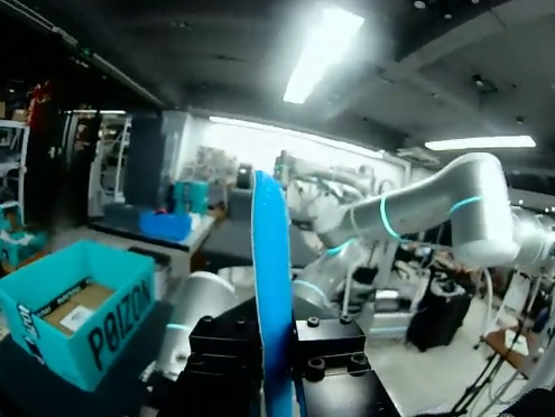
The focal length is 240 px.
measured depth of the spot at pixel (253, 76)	4.33 m
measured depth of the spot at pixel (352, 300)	2.15 m
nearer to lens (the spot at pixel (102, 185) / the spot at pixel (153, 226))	the spot at pixel (153, 226)
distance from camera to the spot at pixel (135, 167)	1.59 m
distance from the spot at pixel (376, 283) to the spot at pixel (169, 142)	2.16 m
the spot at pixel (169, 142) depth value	1.65 m
